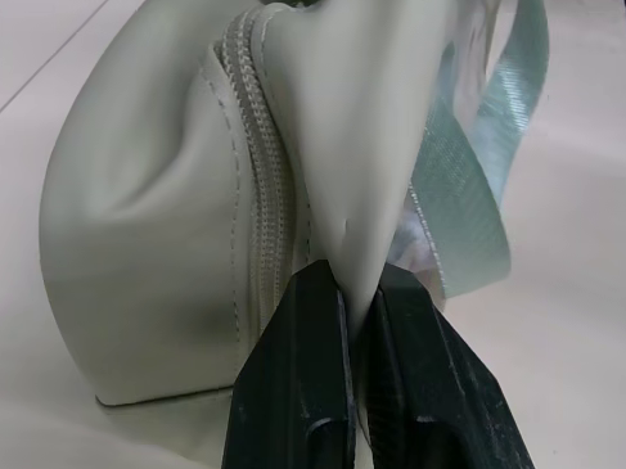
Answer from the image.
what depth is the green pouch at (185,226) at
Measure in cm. about 10.1cm
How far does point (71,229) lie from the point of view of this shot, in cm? about 10.0cm
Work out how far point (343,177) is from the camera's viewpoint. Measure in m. about 0.082m
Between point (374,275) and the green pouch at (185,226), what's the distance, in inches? about 1.7in
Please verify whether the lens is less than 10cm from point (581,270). no
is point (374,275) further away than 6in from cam no
